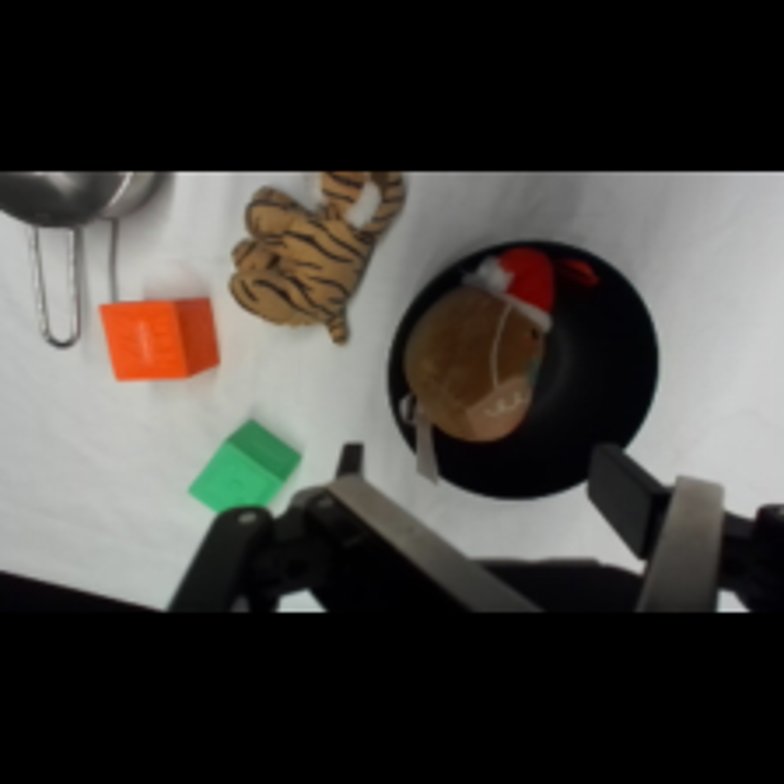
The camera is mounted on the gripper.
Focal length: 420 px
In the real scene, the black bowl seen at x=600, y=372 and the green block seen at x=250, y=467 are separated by 271 millimeters, point to point.
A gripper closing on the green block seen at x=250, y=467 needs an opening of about 71 millimeters.
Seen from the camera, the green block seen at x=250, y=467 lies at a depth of 318 millimeters.
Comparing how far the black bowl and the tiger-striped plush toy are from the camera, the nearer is the tiger-striped plush toy.
